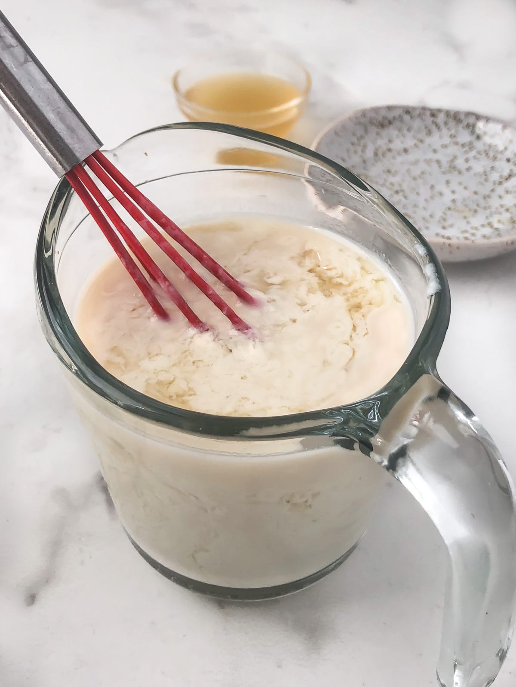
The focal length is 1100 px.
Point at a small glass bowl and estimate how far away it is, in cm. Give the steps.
Position in the image: (245, 65)
Edges: (172, 83), (308, 94)
Apparent span = √((308 − 172)² + (94 − 83)²) = 136 px
Actual span ≈ 7.5 cm
Distance = focal length × actual span ÷ apparent span = 1100 × 7.5 ÷ 136 = 60.7 cm
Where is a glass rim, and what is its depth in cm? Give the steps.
Position in the image: (234, 424)
Edges: (38, 297), (433, 359)
Apparent span = √((433 − 38)² + (359 − 297)²) = 400 px
Actual span ≈ 11.5 cm
Distance = focal length × actual span ÷ apparent span = 1100 × 11.5 ÷ 400 = 31.6 cm
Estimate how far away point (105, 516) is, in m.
0.416
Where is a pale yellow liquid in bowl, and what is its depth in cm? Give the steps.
Position in the image: (245, 102)
Edges: (180, 99), (302, 106)
Apparent span = √((302 − 180)² + (106 − 99)²) = 122 px
Actual span ≈ 6.8 cm
Distance = focal length × actual span ÷ apparent span = 1100 × 6.8 ÷ 122 = 61.3 cm
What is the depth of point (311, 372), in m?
0.361
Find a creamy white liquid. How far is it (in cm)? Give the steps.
Position in the image: (242, 376)
Edges: (195, 579), (300, 227)
Apparent span = √((300 − 195)² + (579 − 227)²) = 367 px
Actual span ≈ 12.1 cm
Distance = focal length × actual span ÷ apparent span = 1100 × 12.1 ÷ 367 = 36.3 cm
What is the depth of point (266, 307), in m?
0.391
